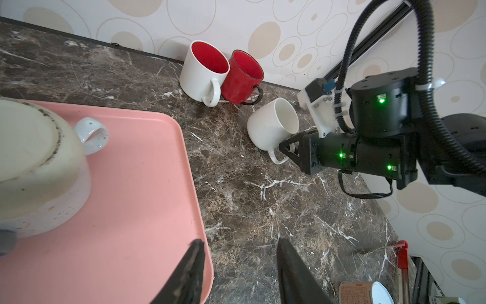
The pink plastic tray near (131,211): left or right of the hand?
I'd say left.
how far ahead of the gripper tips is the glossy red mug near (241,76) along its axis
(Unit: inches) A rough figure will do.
Roughly 13 inches.
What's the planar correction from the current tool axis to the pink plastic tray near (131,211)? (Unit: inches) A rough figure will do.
Go 5 inches left and 3 inches down.
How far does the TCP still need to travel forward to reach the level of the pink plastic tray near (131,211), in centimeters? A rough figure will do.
It's 10 centimeters.
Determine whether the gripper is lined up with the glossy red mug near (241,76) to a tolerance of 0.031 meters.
no
